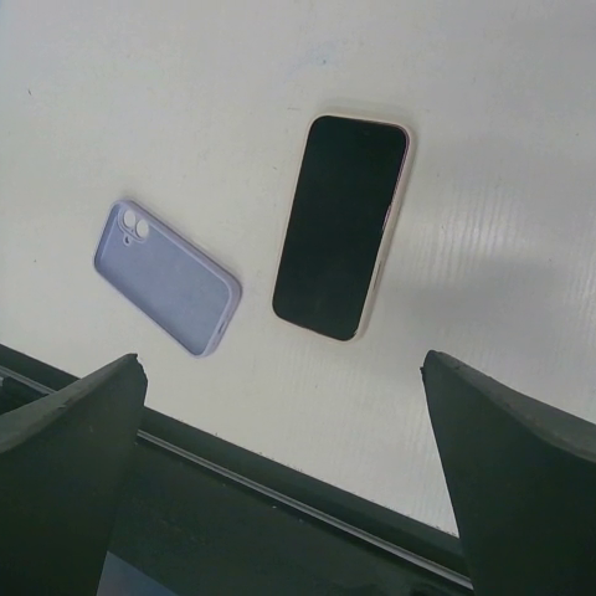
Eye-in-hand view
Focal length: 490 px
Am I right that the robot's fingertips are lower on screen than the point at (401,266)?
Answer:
yes
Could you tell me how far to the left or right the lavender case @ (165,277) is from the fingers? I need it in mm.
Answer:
104 millimetres to the left
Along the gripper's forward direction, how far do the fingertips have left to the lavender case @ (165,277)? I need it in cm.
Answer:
20.1 centimetres
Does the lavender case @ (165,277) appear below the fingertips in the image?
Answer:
no
